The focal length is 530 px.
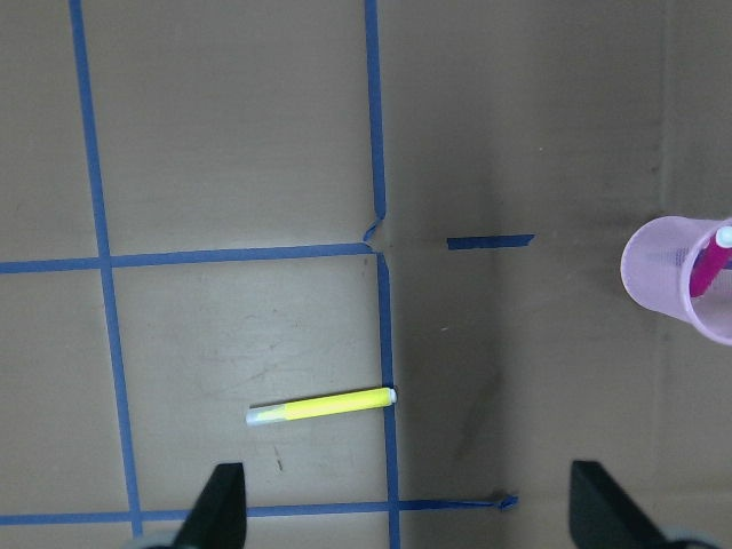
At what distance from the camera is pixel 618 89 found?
435mm

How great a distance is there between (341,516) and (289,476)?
61 millimetres

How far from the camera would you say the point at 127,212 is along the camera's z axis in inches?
17.86

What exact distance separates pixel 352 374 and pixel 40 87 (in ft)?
1.176

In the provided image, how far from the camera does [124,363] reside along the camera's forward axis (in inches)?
18.60

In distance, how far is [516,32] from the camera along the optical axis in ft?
1.410

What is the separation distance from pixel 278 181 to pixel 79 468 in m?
0.323

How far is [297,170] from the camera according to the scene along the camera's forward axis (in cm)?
44.7

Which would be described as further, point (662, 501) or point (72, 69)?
point (662, 501)

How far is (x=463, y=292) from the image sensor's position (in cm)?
46.0

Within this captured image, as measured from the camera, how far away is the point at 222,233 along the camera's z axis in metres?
0.455

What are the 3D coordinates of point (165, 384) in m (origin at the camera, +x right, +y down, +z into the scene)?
(-0.185, 0.100, 0.475)

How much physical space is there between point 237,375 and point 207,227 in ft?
0.440

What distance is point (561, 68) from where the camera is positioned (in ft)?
1.421

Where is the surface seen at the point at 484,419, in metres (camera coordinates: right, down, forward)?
(0.102, 0.131, 0.476)

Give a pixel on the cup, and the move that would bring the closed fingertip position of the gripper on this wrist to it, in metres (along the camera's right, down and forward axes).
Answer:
[669, 286], offset (0.201, -0.050, 0.216)

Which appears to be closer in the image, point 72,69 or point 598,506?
point 598,506

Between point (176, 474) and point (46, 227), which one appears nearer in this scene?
point (46, 227)
